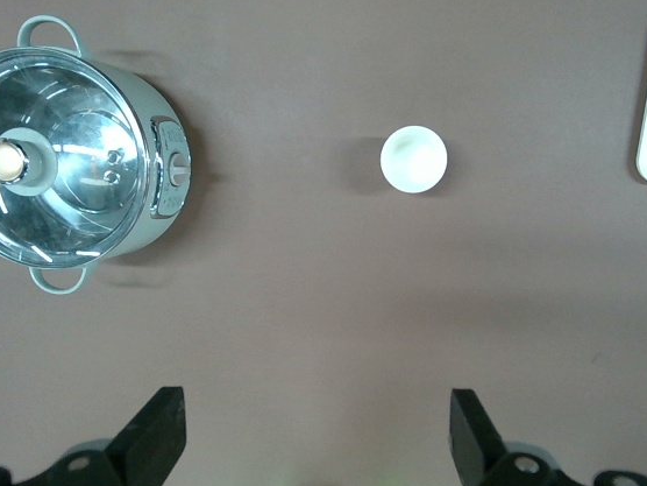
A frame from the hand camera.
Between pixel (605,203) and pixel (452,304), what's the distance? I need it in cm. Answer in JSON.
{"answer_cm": 24.7}
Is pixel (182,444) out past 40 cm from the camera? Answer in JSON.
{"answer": false}
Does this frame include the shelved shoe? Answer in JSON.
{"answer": false}
